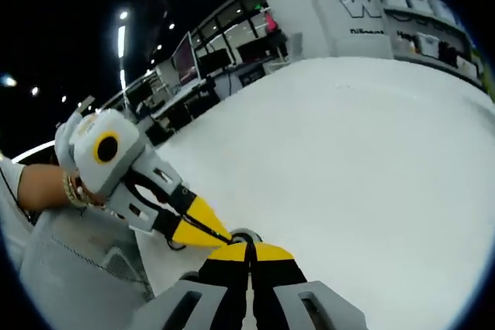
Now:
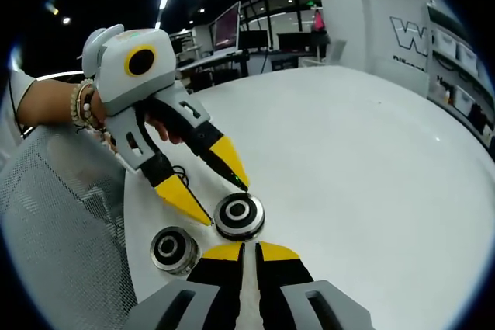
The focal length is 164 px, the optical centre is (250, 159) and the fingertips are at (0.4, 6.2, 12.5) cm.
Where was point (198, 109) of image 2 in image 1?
[169, 173]
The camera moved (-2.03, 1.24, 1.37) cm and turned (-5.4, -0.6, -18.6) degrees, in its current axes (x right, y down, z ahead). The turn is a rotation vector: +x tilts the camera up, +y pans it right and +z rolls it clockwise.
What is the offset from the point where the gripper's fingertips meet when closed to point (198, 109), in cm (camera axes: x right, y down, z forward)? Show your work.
In image 1: (169, 173)
Lens distortion: too large to triangulate
Depth: about 13.6 cm
Right of the camera: about -4.7 cm
Down from the camera: about -4.5 cm
From the fingertips = (right, down, depth) - fingertips = (-4.7, -4.5, 13.6) - (0.4, 6.2, 12.5) = (-5.1, -10.7, 1.1) cm
Between the fingers? no
